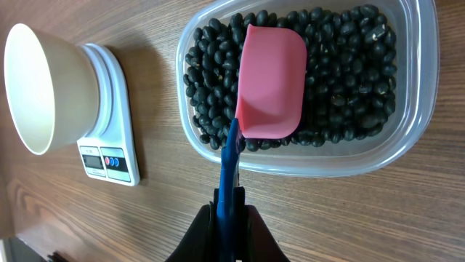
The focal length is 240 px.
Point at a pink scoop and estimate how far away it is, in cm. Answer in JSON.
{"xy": [273, 60], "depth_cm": 13.4}
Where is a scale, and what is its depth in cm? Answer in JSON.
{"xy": [105, 145], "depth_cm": 36.8}
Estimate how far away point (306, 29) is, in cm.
16.2
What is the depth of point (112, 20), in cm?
35.1
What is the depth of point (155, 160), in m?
0.340
